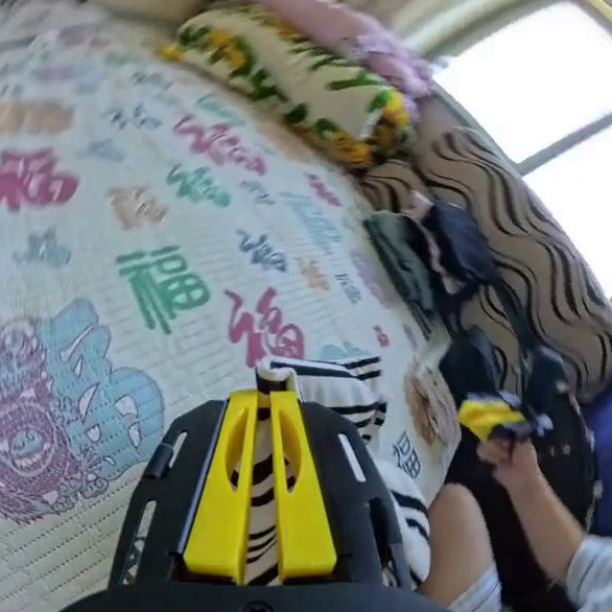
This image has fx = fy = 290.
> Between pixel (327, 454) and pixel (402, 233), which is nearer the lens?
Pixel (327, 454)
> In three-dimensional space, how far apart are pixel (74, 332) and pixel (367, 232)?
Approx. 751 millimeters
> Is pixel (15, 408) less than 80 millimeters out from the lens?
No
